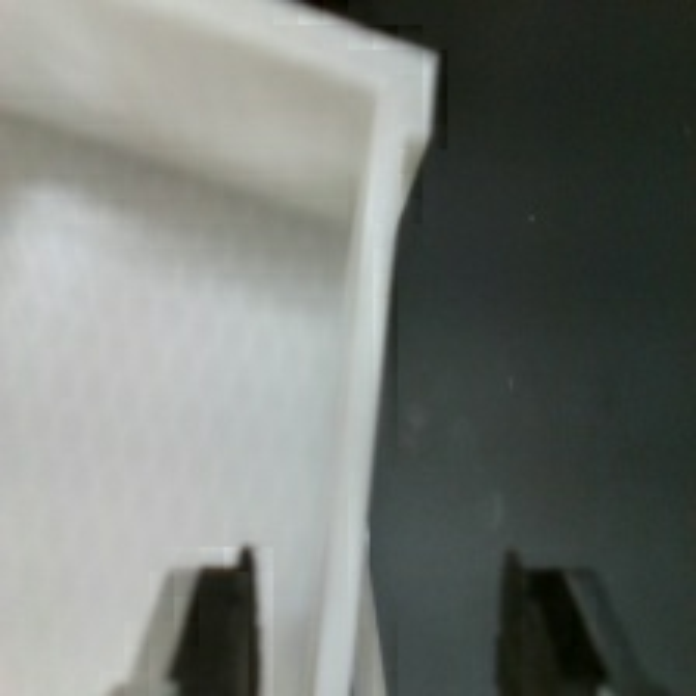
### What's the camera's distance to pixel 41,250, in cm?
Pixel 41,250 sits about 12.7 cm away.

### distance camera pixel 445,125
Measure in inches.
Pixel 445,125 sits about 5.2 in away.

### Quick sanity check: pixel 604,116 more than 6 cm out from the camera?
yep

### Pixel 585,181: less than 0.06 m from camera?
nope

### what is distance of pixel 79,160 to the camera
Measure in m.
Estimated at 0.124 m.

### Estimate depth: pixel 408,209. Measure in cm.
I'd estimate 12.7 cm.

